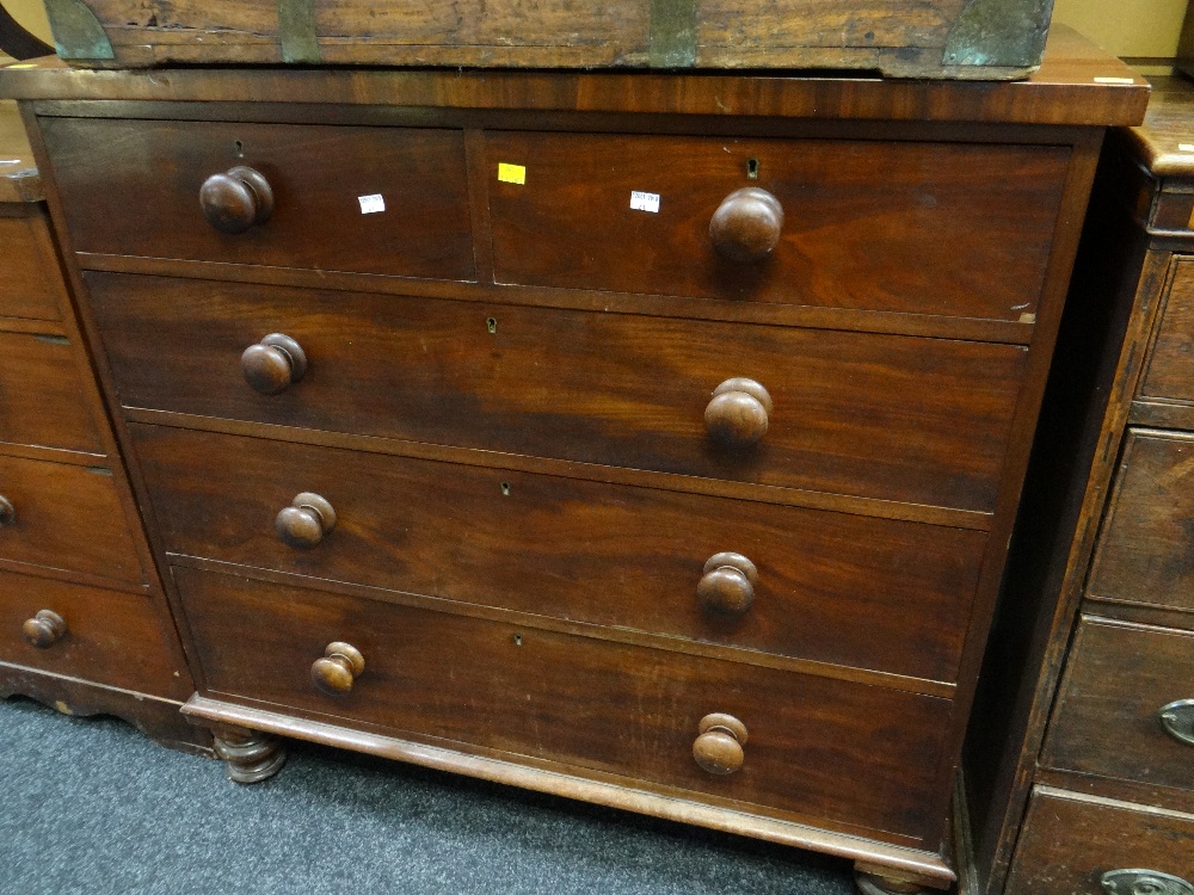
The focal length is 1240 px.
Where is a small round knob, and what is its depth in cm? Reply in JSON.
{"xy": [746, 226], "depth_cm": 98.8}
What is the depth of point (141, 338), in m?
1.257
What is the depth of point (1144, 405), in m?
1.018
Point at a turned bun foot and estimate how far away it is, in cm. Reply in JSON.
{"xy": [250, 754], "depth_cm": 150.1}
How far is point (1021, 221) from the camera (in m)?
0.984
